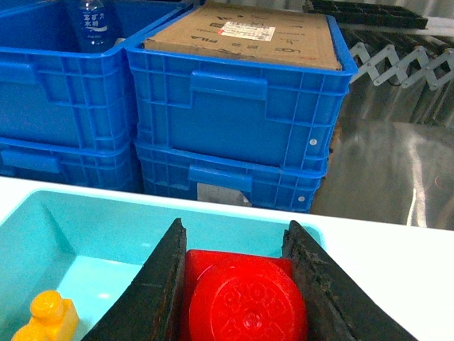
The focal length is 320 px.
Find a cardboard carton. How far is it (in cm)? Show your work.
Position in the image: (251, 33)
Opposite edges: (172, 24), (332, 43)
Size in the image = √((332 − 172)² + (43 − 24)²) = 161 px
Actual size ≈ 28.5 cm
Depth = focal length × actual size ÷ size in the image = 320 × 28.5 ÷ 161 = 56.6 cm
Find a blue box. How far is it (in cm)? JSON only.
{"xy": [64, 233], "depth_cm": 38.7}
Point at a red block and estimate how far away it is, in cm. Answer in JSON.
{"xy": [243, 296], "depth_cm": 6.9}
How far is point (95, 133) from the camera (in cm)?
49.5
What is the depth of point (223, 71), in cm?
43.0
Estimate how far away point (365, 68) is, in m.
1.141
